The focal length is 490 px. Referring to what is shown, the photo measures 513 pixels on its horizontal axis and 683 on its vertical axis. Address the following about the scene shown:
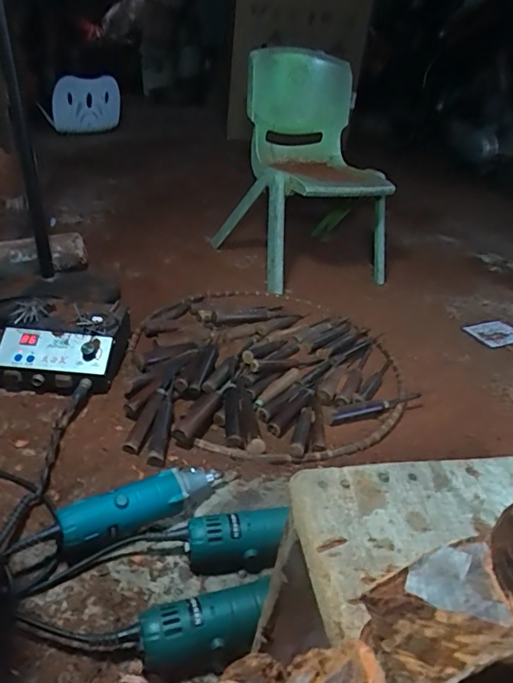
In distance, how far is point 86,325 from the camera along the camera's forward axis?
0.83m

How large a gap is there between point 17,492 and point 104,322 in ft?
1.02

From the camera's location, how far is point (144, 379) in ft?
2.68

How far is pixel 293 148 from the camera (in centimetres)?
133.5

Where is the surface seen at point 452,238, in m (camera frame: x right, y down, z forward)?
(0.670, -0.351, 1.686)

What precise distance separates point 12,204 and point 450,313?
1.20 metres

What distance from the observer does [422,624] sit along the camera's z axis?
0.14 metres

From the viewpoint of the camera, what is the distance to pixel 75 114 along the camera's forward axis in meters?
2.50

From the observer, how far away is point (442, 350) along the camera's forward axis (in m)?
1.09

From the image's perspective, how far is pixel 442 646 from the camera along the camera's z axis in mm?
146

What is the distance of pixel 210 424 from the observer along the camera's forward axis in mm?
762

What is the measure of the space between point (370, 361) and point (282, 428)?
0.29m

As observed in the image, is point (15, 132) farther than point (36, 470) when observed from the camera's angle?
Yes

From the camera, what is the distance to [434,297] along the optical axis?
1.34 metres

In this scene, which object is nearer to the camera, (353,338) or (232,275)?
(353,338)

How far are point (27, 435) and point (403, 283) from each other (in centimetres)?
104.2

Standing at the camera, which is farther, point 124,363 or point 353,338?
point 353,338

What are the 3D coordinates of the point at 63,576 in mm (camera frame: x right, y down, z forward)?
(-216, 262, 552)

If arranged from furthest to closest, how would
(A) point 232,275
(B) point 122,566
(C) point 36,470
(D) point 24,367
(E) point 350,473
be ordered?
(A) point 232,275 → (D) point 24,367 → (C) point 36,470 → (B) point 122,566 → (E) point 350,473

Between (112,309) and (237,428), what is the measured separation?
330 mm

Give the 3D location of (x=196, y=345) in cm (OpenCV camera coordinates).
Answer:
(-11.2, 0.7, 92.1)

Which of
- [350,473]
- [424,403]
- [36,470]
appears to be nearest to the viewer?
[350,473]

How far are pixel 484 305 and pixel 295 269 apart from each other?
1.870 ft
